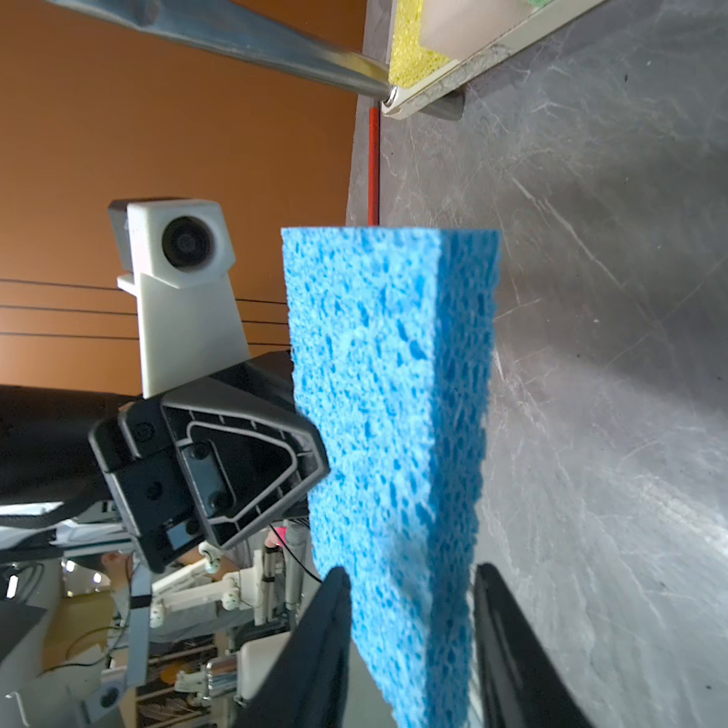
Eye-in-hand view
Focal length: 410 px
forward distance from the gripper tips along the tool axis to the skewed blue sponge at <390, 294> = 3 cm
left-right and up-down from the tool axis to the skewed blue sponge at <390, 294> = 1 cm left, 6 cm up
